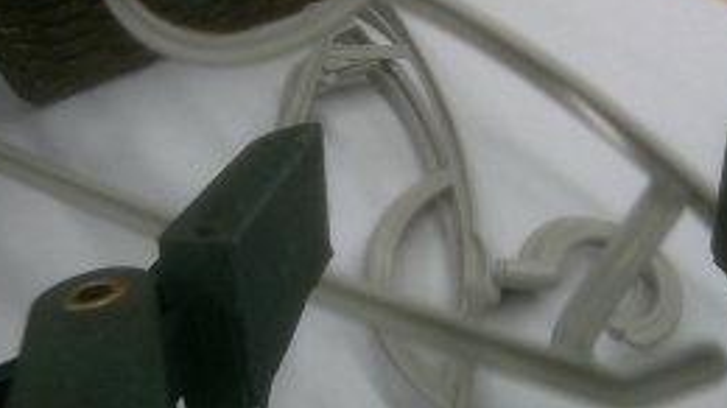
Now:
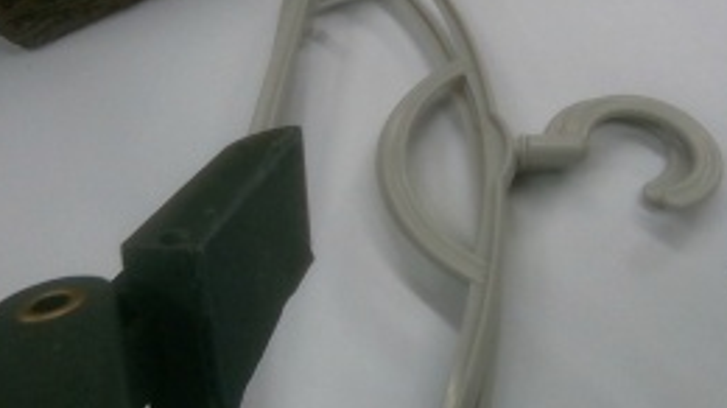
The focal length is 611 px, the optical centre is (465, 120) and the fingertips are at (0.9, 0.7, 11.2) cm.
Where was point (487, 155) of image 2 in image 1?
[467, 271]
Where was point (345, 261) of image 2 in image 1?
[324, 367]
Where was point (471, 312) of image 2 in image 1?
out of view
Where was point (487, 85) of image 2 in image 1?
[473, 200]
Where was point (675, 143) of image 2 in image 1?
[642, 274]
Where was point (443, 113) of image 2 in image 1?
[430, 216]
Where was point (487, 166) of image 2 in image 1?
[466, 283]
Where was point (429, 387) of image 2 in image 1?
out of view
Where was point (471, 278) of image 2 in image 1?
[441, 406]
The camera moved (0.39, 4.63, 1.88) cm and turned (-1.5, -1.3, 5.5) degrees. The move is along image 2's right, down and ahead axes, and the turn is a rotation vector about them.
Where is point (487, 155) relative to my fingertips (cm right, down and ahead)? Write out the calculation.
In image 1: (467, 271)
Lens distortion: small
Corrected for the turn = (467, 271) rotated by (1.5, 1.3, -5.5) degrees = (494, 253)
Parallax in y = 253 - 155 = 98 px
Pixels from centre = 253 - 120 = 133 px
Depth = (focal length * move down - pixels from centre * move ahead) / parallax = (611 * 4.63 - 133 * 1.88) / 98 = (2828.93 - 250.04) / 98 = 2578.89 / 98 = 26.3 cm
Right of the camera = (x - centre x) * depth / focal length = (487 - 465) * 26.3 / 611 = 0.9 cm
Down from the camera = (y - centre y) * depth / focal length = (155 - 120) * 26.3 / 611 = 1.5 cm
Offset = (right, down, depth) - fingertips = (0.9, 1.5, 26.3) - (0.9, 0.7, 11.2) = (0.0, 0.8, 15.1) cm
If I closed now, would that point be between the fingertips? no
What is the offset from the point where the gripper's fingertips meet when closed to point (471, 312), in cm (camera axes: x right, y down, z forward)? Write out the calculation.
In image 1: out of view, so can't triangulate
Depth by eye: about 20.8 cm
Right of the camera = (x - centre x) * depth / focal length = (471 - 465) * 20.8 / 611 = 0.2 cm
Down from the camera = (y - centre y) * depth / focal length = (312 - 120) * 20.8 / 611 = 6.5 cm
Offset = (right, down, depth) - fingertips = (0.2, 6.5, 20.8) - (0.9, 0.7, 11.2) = (-0.7, 5.8, 9.6) cm
If I closed now, would that point be between the fingertips? no
